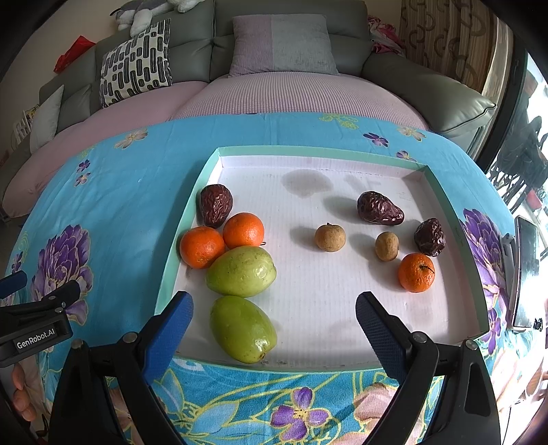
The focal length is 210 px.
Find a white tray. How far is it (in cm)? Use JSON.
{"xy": [307, 189], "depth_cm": 23.9}
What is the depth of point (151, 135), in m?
0.35
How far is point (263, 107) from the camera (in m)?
0.42
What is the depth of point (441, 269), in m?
0.17
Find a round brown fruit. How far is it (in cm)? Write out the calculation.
Pixel: (329, 237)
Opposite edges: (314, 235), (345, 240)
Span in pixels = sqrt((345 - 314)^2 + (240 - 235)^2) = 31 px
Physical span: about 2.8 cm
Depth = focal length * physical span / span in pixels = 210 * 2.8 / 31 = 19.0 cm
